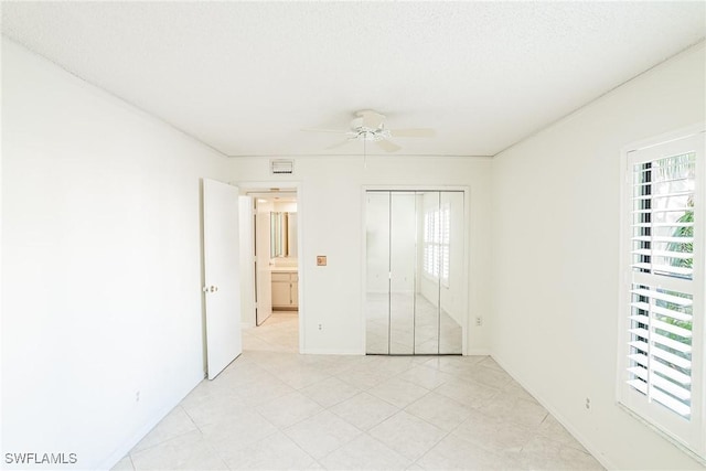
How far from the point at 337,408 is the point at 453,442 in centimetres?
102

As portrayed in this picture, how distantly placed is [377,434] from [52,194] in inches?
106

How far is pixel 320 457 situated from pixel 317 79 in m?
2.54

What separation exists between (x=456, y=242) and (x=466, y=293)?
67 cm

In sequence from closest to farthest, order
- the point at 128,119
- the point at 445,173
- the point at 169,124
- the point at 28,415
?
the point at 28,415, the point at 128,119, the point at 169,124, the point at 445,173

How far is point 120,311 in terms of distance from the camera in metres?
2.17

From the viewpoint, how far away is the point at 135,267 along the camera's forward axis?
2.31 meters

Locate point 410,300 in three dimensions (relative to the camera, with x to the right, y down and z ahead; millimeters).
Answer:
(749, 842, 3945)

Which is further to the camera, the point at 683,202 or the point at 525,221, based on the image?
the point at 525,221

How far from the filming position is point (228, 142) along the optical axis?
10.9 feet

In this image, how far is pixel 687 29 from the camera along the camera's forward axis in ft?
4.62

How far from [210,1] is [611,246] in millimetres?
2659

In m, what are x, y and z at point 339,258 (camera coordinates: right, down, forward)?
(-0.18, 0.30, 3.95)

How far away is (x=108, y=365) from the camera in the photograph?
6.77 feet

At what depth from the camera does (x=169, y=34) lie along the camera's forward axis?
4.73 feet

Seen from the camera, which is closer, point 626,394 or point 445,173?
point 626,394

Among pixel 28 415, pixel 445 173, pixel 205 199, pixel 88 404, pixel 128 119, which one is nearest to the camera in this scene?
pixel 28 415

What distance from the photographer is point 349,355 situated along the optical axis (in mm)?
3941

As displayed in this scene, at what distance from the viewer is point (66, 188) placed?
1775 millimetres

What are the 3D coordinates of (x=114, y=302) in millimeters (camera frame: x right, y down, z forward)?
(-1655, 466, 2113)

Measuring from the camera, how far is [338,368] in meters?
3.56

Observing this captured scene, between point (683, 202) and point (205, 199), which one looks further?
point (205, 199)

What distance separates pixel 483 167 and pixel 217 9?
3.44 metres
